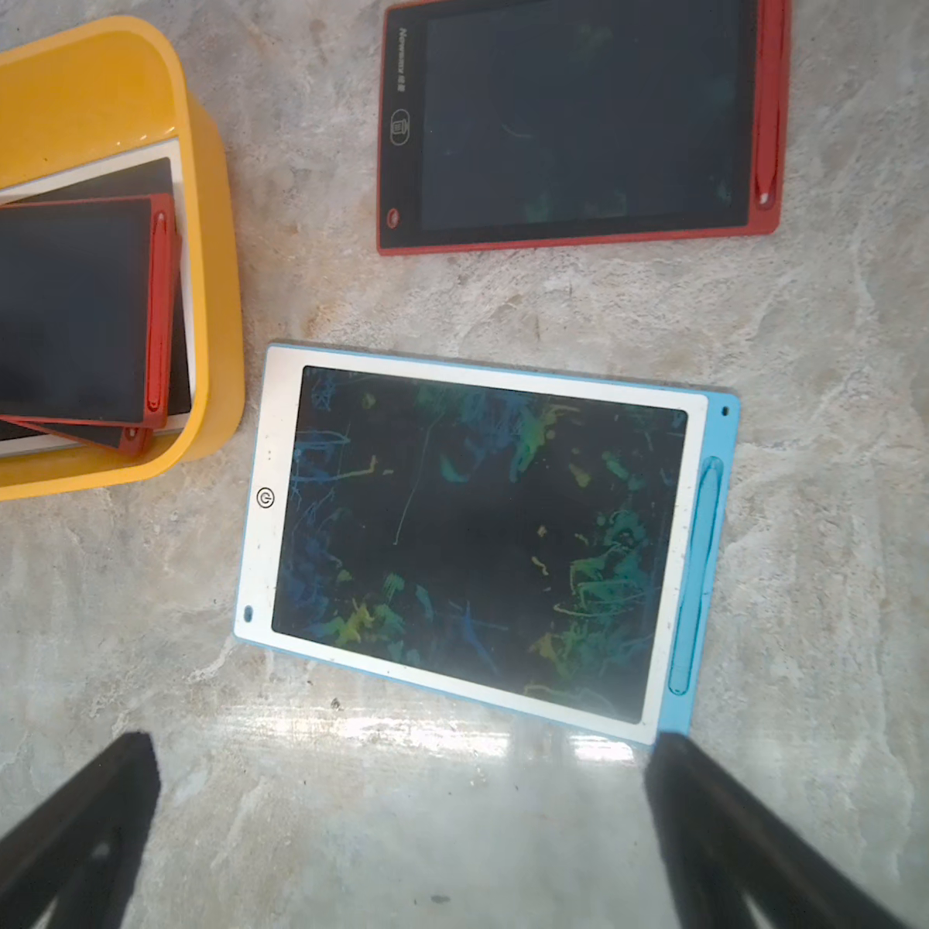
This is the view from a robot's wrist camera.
Q1. Please estimate the fingertips' distance from the red-framed tablet at column 577, row 121.
A. 6.3 inches
B. 12.7 inches
C. 25.3 inches
A1. B. 12.7 inches

Q2. Give the horizontal offset in the image from the fingertips to the white tablet at column 468, row 527.
A. left by 1.3 inches
B. right by 1.3 inches
A2. B. right by 1.3 inches

Q3. How much approach distance remains between the fingertips and the white tablet at column 468, row 527?
A. 8.1 inches
B. 2.4 inches
C. 4.4 inches
A3. A. 8.1 inches

